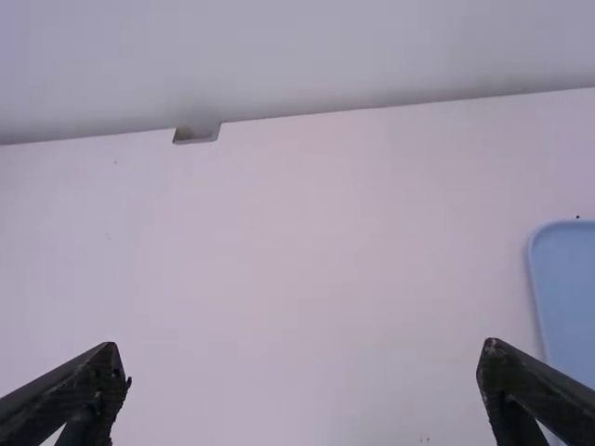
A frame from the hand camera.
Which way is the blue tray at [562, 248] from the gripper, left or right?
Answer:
right
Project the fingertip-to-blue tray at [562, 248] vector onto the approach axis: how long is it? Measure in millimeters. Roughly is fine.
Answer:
206 mm
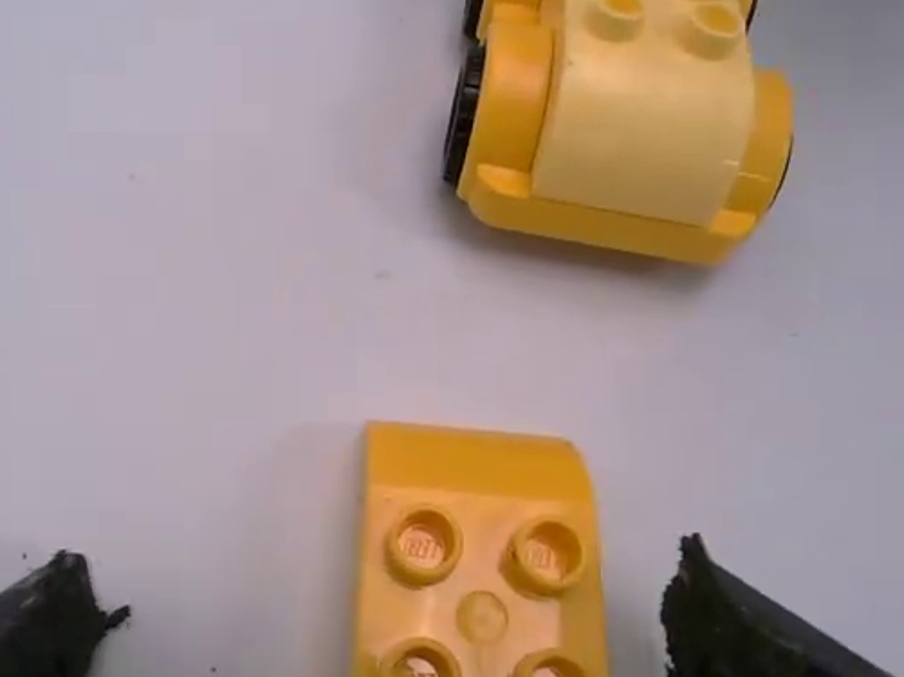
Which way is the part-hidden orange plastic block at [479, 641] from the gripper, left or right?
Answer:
right
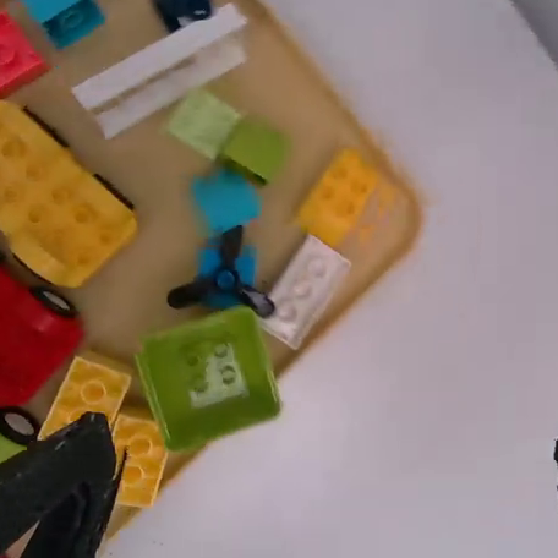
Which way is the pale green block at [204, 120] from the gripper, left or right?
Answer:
left
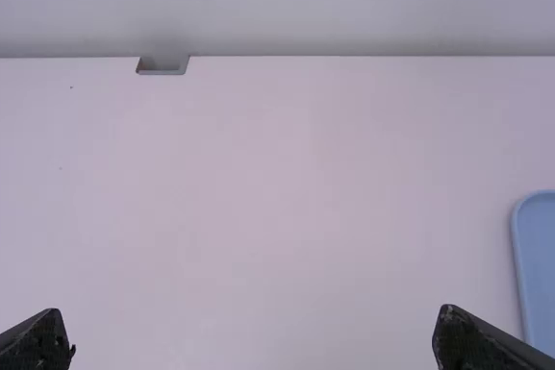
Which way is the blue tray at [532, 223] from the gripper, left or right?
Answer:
right
